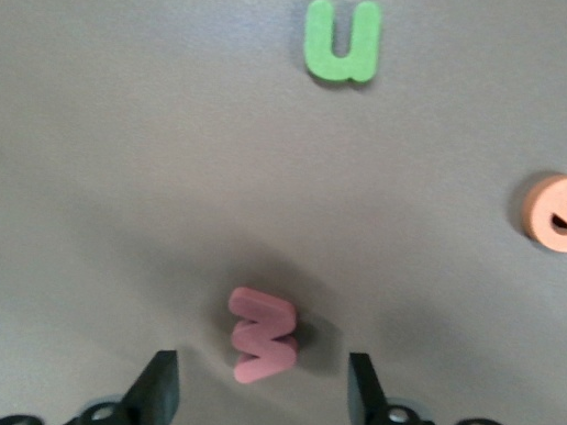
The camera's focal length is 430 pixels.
What's the distance to point (111,271) from the camera position? Answer: about 0.16 m
How far is point (147,178) from me, looking through this camera? Answer: about 0.15 m
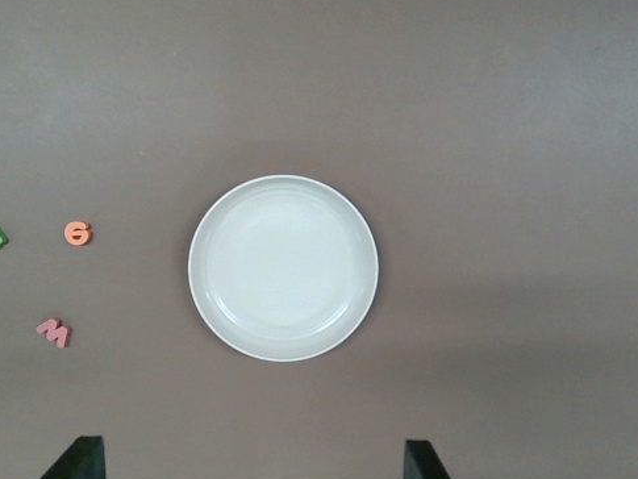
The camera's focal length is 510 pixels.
What's the distance to point (557,158) from the camera position? Answer: about 0.55 m
How far is point (221,91) from me, looking through this camera? Answer: about 0.53 m
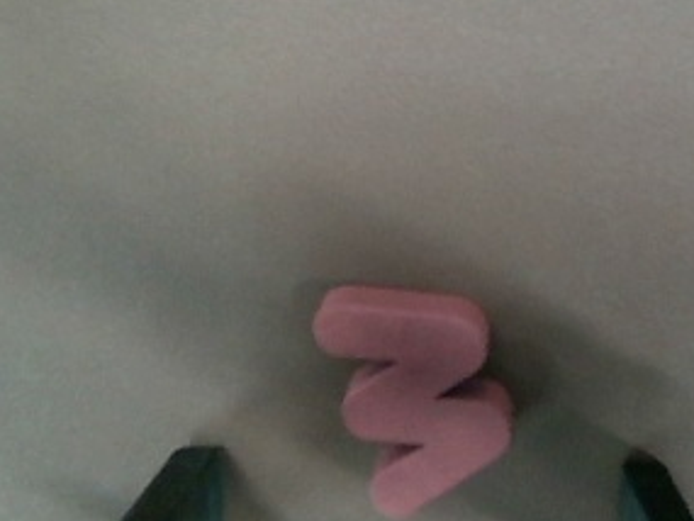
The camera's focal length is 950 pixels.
What's the distance to point (595,307) from the camera position? Answer: about 0.14 m
How far is point (661,249) from me, looking through this camera? Answer: about 0.13 m
